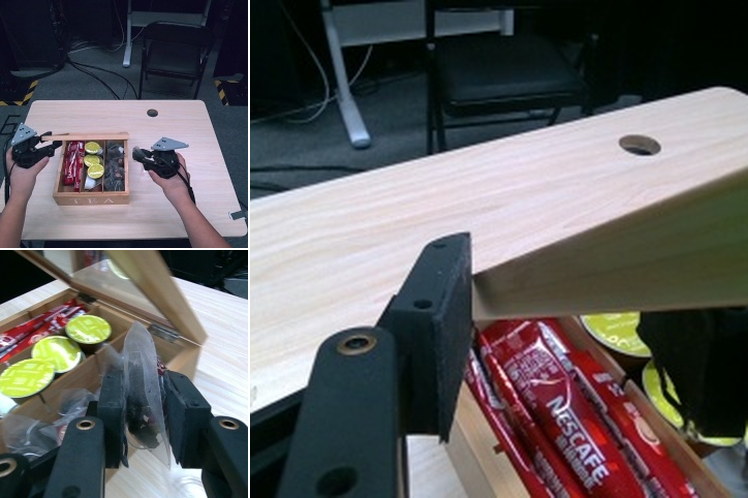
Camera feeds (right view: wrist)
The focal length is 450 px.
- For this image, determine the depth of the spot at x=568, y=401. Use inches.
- ~8 inches
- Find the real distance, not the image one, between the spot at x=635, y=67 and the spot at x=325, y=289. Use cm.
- ~164 centimetres
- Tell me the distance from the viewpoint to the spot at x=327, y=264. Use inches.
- ~15 inches
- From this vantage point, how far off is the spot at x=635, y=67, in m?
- ~1.67 metres
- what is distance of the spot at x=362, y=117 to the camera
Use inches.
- ~76 inches
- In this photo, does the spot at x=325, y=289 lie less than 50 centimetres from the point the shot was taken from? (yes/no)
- Yes
